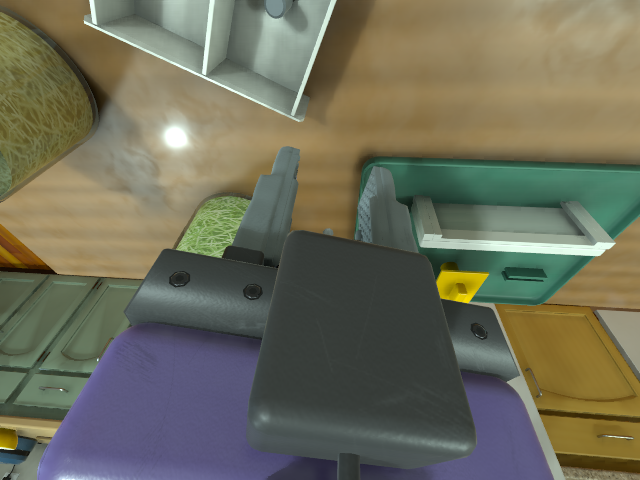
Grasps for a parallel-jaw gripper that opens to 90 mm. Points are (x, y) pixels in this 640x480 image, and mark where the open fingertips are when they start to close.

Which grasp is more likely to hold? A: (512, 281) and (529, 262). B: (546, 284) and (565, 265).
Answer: A

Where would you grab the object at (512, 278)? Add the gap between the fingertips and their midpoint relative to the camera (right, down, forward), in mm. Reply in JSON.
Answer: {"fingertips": [[488, 275], [554, 273]], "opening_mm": 85, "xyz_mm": [284, 49, 393]}

